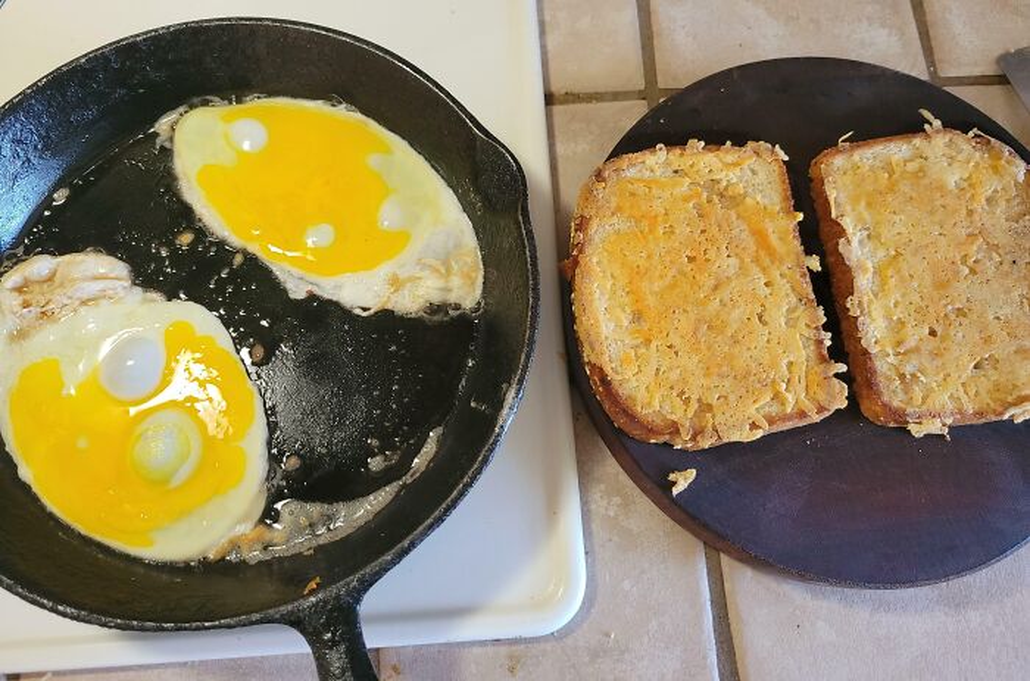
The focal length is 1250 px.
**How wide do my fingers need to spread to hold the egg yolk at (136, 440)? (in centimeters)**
About 9.5 cm across.

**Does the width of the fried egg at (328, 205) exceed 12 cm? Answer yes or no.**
No

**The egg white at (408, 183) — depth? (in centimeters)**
Somewhere near 53.7 cm.

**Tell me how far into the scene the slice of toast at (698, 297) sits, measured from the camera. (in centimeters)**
52.3 cm.

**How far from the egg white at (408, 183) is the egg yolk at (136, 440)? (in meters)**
0.155 m

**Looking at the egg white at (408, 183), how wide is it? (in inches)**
Roughly 2.9 in.

